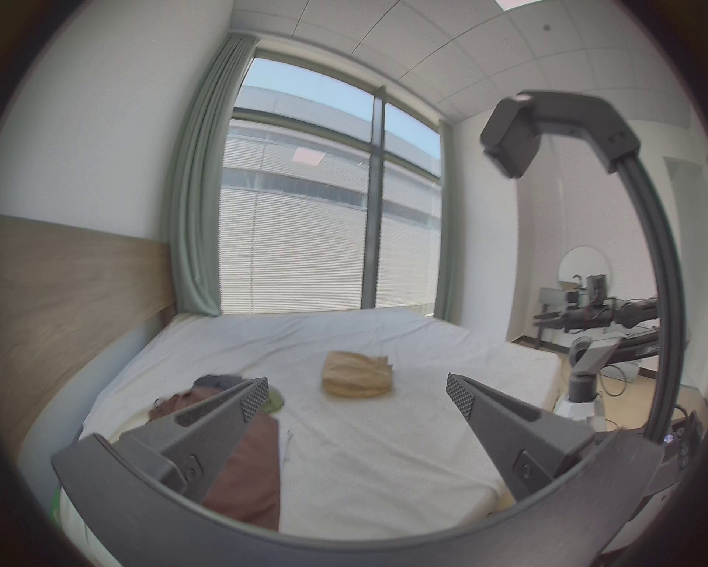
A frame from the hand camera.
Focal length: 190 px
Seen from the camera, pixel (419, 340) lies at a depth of 41in.
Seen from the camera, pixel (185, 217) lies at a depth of 35in.
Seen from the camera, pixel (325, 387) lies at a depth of 22in.
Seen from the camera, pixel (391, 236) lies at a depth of 74in.
